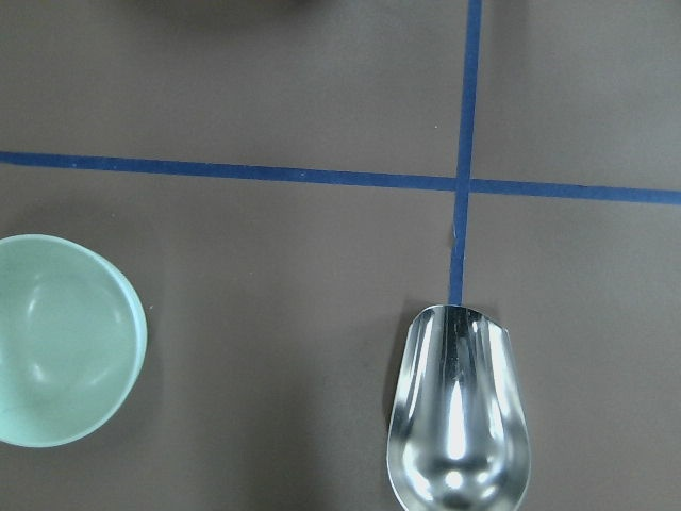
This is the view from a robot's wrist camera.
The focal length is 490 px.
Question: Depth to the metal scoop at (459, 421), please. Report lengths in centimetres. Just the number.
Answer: 33.8

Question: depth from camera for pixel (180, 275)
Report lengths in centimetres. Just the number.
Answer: 36.5

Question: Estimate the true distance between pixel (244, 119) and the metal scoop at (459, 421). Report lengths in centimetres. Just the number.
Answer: 26.3

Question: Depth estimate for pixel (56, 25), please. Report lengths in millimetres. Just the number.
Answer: 361

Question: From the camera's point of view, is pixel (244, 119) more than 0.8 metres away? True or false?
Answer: false

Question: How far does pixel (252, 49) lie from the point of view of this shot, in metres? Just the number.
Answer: 0.360

